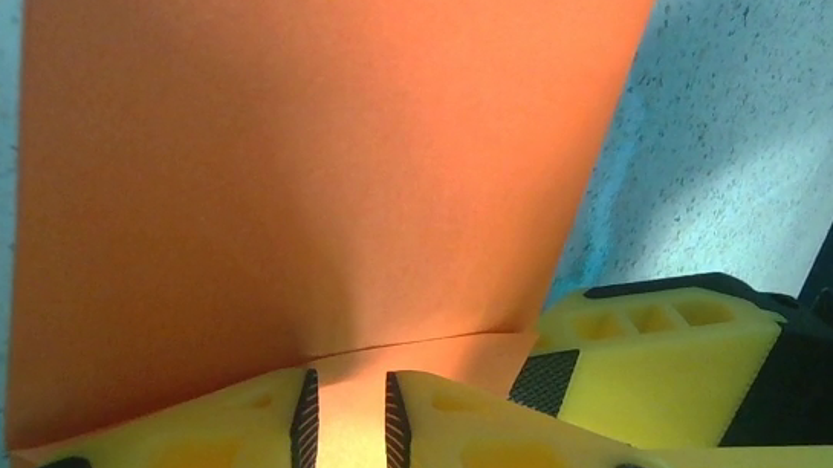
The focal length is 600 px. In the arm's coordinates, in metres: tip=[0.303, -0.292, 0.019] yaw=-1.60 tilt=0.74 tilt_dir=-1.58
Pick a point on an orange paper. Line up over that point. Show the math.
Orange paper: at (332, 42)
Spot straight below the gripper: (320, 370)
Error right in the picture ≈ 0.004 m
Error up in the picture ≈ 0.053 m
Picture right, in the arm's axes = (cos(yaw), sin(yaw)) = (cos(-1.60), sin(-1.60)) = (-0.029, -1.000)
Picture up, in the arm's axes = (-sin(yaw), cos(yaw)) = (1.000, -0.029)
Move = error right · picture right + error up · picture up = 0.004 · (-0.029, -1.000) + 0.053 · (1.000, -0.029) = (0.053, -0.006) m
New position = tip + move = (0.303, -0.292) + (0.053, -0.006) = (0.356, -0.298) m
Distance to move = √(0.053² + (-0.006)²) = 0.053 m
Lined up to begin with (within 0.02 m)? 0.053 ≥ 0.02, so no
